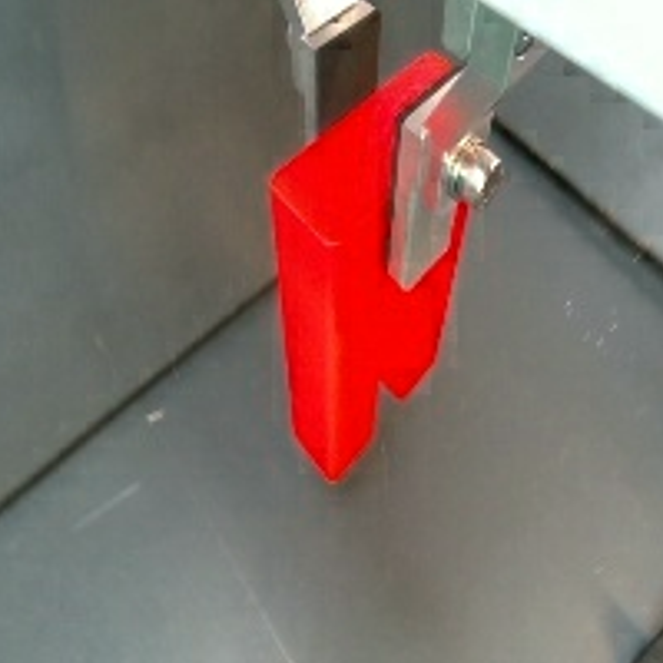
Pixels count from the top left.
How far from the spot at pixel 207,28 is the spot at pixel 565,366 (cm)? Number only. 21.9
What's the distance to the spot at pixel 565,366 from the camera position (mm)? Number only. 266
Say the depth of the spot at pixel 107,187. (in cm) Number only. 23.2
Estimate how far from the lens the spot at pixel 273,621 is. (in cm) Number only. 21.3
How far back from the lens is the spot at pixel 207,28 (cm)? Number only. 24.6
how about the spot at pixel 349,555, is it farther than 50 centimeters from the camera No
